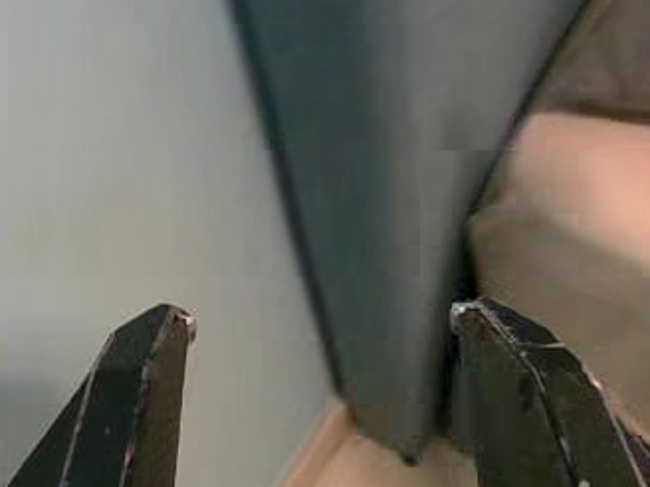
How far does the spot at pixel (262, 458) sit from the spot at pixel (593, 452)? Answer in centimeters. 69.2 cm
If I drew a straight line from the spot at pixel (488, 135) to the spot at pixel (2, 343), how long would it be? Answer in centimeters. 31.4 cm
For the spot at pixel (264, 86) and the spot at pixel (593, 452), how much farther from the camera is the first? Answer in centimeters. 36.7 cm
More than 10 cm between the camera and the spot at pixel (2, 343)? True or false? true
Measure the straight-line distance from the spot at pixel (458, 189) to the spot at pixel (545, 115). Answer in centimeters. 8.9 cm
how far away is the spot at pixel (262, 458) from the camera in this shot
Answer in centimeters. 74.1 cm
